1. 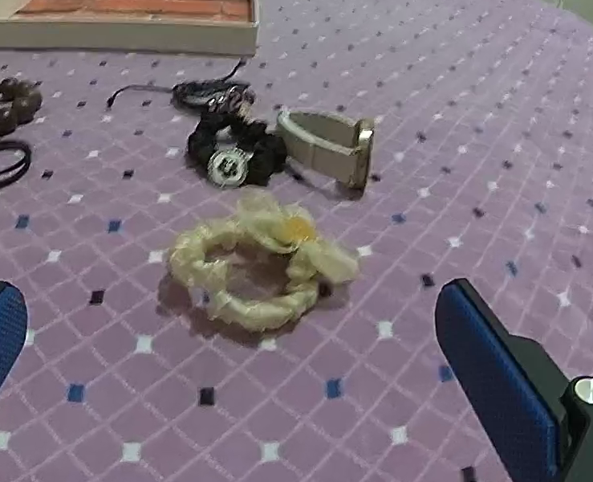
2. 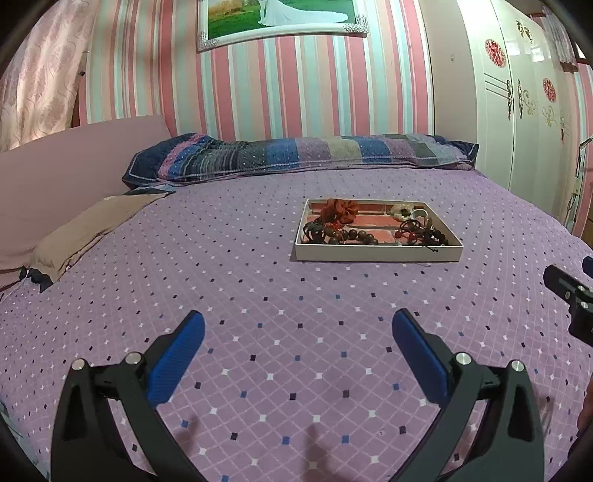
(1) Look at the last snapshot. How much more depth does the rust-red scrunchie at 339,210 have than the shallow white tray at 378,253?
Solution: 138 mm.
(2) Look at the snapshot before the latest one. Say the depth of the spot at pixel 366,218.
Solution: 288 mm.
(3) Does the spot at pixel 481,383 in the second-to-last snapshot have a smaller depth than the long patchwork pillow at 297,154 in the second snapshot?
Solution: Yes.
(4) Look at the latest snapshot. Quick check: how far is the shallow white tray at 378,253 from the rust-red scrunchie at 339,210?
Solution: 173 mm.
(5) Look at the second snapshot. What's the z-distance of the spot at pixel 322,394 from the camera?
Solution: 194 mm.
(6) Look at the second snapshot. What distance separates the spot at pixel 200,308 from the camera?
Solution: 316 mm.
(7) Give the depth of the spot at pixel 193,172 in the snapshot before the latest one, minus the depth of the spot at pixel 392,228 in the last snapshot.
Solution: -202 mm.
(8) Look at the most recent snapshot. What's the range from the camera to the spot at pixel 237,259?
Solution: 442 mm.
